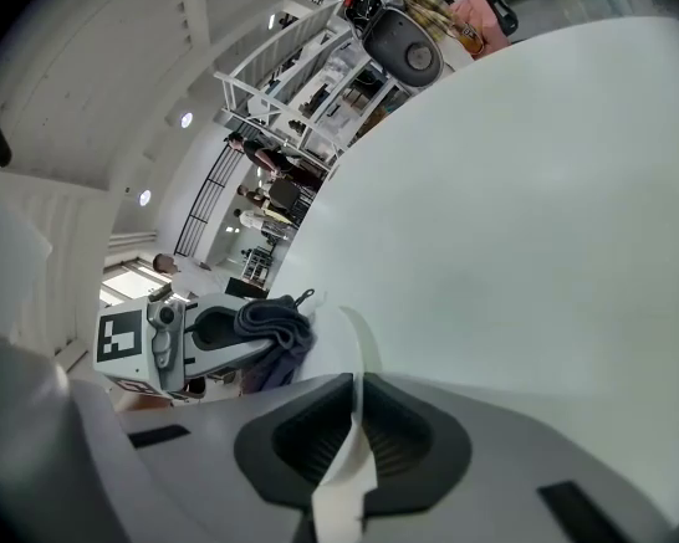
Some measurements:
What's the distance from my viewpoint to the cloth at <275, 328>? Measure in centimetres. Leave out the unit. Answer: 18.7
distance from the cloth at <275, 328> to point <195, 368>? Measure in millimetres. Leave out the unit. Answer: 97
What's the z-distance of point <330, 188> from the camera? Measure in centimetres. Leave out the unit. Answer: 49.1
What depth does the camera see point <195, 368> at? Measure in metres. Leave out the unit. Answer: 0.157
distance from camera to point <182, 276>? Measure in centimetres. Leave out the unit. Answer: 171.2
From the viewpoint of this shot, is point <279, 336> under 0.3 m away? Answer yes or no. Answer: yes
